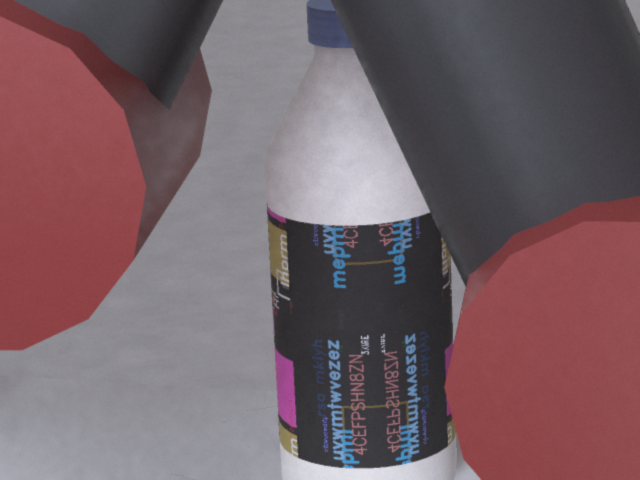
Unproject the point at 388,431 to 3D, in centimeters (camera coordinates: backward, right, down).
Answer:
(-84.4, 2.4, 6.8)

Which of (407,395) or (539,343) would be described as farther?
(407,395)

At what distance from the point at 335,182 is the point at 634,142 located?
0.552 feet

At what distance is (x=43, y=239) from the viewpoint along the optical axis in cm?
67.0

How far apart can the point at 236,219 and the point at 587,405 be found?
2899 millimetres

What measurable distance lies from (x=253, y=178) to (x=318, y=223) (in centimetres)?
294.5

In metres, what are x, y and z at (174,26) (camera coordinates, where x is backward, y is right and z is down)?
(-0.679, -0.041, -0.061)

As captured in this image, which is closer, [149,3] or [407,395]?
[149,3]

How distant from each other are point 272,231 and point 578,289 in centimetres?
20.7

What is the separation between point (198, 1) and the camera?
68.0cm

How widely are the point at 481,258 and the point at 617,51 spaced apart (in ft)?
0.232

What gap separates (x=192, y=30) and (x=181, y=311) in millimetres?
2494

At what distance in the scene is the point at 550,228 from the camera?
0.661 m

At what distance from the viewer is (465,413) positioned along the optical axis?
67.3cm

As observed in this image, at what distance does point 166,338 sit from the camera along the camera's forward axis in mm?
3074

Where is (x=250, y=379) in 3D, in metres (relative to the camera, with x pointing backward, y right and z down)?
(-2.919, -0.085, 0.170)

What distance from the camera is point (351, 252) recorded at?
2.702ft

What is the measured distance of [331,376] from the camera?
84.0 centimetres

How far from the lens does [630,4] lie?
15.950 feet

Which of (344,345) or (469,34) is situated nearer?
(469,34)

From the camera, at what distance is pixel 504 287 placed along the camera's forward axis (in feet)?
2.165
